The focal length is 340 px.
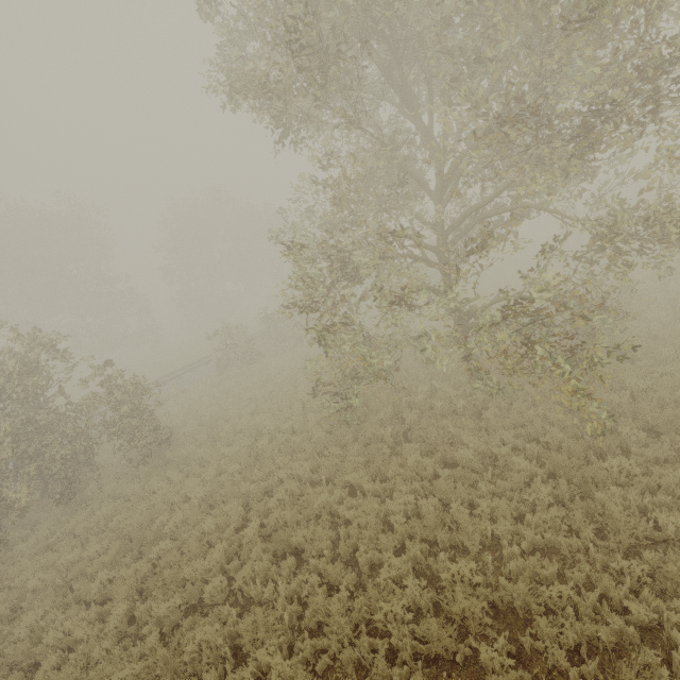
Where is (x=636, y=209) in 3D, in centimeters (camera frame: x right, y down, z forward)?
(744, -326, 852)

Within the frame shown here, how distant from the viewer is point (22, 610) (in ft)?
28.2

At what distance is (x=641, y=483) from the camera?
651 cm

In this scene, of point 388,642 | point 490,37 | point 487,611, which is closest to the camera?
point 388,642

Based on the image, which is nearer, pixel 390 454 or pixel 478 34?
pixel 478 34

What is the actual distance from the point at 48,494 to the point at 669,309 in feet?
82.8

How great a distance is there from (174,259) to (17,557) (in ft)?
105

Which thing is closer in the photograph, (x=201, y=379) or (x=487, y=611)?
(x=487, y=611)

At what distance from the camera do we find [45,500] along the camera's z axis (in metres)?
13.2

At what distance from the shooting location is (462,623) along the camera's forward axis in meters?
5.51

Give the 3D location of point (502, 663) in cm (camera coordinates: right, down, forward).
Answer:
(237, 474, 498)

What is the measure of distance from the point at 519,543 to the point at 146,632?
7729mm

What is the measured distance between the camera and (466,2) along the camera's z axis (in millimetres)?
6586

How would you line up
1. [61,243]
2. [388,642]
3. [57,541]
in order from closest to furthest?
1. [388,642]
2. [57,541]
3. [61,243]

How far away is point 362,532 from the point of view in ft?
24.8

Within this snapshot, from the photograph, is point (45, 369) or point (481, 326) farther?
point (45, 369)

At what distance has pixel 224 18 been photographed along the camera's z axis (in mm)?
9930

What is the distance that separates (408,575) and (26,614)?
9512 millimetres

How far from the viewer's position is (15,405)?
38.8 feet

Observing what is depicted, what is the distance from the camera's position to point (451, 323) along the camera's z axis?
18391 mm
